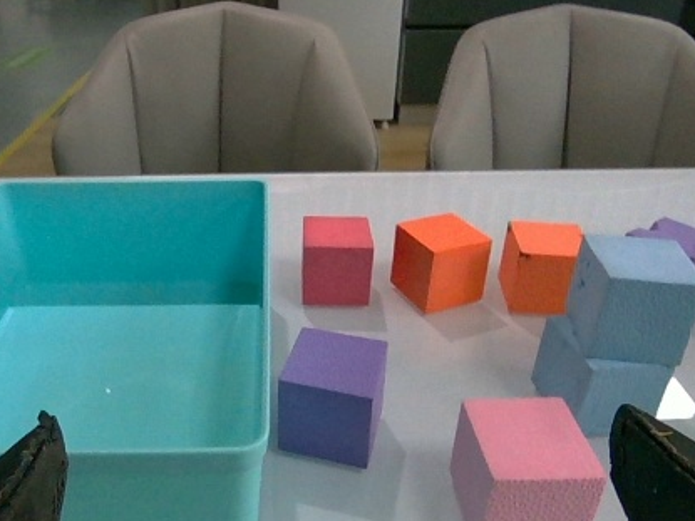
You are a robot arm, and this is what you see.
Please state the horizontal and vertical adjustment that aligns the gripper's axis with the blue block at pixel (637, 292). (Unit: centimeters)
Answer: To line the gripper up with the blue block at pixel (637, 292) in its own frame, it should move 21.5 cm right and 13.7 cm down.
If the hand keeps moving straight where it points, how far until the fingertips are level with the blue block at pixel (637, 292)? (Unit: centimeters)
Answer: Counting only the direction the gripper points, the blue block at pixel (637, 292) is ahead of the jaw tips by 25.7 cm.
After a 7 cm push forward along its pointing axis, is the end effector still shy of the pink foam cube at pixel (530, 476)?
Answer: yes
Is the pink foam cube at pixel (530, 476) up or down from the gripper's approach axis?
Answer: To aim directly at the pink foam cube at pixel (530, 476), the end effector must shift, in its own frame, down.
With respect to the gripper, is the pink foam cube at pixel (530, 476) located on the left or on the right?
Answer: Compared with the jaws, the pink foam cube at pixel (530, 476) is off to the right.
